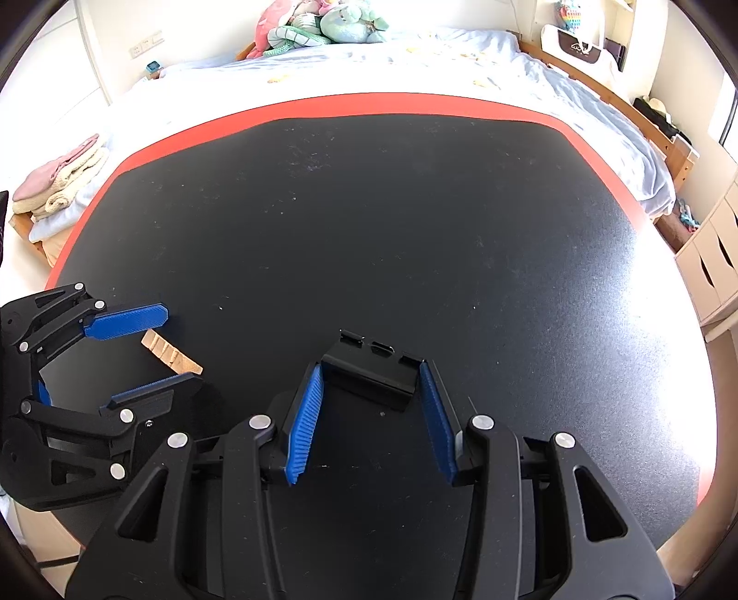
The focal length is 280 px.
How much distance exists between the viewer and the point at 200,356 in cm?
13.7

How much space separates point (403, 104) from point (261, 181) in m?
0.196

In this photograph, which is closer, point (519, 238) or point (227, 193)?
point (519, 238)

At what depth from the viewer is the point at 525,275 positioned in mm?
153

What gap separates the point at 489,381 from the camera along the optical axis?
125mm

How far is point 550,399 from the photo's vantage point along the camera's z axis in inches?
4.60

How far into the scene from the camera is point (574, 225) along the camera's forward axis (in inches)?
6.83

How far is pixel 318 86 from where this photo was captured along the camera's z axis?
481 millimetres

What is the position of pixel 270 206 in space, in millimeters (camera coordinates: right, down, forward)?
(-72, -68, 191)

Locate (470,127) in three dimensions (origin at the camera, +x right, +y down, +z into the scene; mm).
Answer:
(106, -179, 243)

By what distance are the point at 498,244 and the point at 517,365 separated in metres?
0.078

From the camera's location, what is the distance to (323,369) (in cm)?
12.2

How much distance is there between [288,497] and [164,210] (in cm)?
25.2

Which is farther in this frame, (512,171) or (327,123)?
(327,123)

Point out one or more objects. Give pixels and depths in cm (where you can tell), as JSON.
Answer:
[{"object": "black table", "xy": [414, 221], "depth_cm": 17.6}, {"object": "black plastic bracket", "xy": [371, 376], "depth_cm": 11.6}, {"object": "bed", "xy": [461, 60]}]

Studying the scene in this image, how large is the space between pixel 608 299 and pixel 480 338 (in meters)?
0.107

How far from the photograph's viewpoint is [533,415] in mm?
114

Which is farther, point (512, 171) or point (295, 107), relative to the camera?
point (295, 107)
